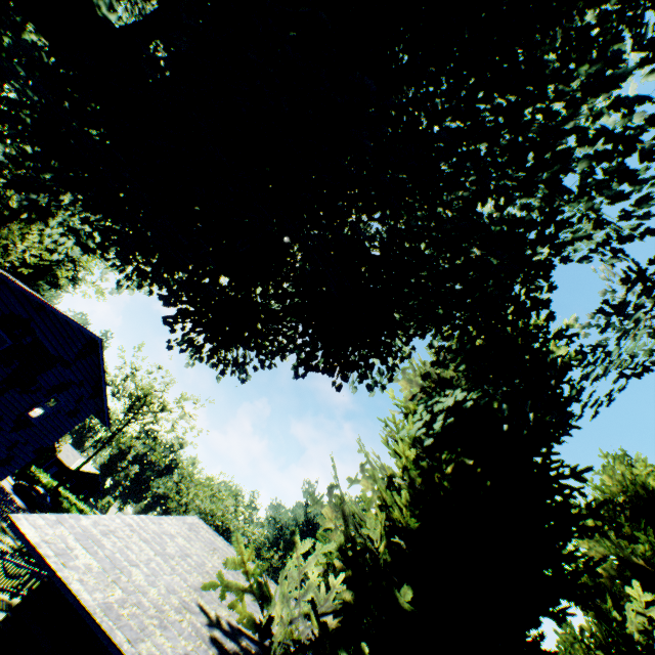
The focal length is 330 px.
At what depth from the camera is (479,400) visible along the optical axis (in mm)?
10203

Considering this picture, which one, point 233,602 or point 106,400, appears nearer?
point 233,602

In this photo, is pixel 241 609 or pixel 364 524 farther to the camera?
pixel 364 524

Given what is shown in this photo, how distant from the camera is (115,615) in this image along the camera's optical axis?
16.4 ft

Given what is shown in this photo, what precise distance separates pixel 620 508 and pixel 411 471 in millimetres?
19127

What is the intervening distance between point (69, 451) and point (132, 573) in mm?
68595

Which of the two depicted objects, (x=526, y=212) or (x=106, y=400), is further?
(x=106, y=400)

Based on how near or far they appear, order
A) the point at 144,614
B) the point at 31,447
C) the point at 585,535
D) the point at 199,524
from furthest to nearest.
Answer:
1. the point at 31,447
2. the point at 199,524
3. the point at 585,535
4. the point at 144,614

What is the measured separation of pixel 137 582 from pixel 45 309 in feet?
50.7

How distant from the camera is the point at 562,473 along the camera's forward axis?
927cm

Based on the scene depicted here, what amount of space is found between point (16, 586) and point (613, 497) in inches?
1307

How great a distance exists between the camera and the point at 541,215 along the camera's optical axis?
8.30m

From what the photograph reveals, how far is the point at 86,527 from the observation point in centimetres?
668

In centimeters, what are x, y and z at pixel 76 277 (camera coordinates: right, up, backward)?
(-4251, 840, -5541)

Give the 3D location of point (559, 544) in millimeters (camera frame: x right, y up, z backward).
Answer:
(5585, -5240, -7891)

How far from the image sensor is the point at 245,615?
22.9 feet

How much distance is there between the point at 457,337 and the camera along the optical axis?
30.7 ft

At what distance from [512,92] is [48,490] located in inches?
2299

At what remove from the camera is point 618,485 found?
765 inches

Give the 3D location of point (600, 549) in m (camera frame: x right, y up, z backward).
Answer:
(14.52, -11.80, -17.44)

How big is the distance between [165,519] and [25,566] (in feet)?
45.2

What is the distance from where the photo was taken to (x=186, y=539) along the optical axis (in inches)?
360

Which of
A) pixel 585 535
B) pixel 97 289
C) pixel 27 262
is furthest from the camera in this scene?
pixel 27 262
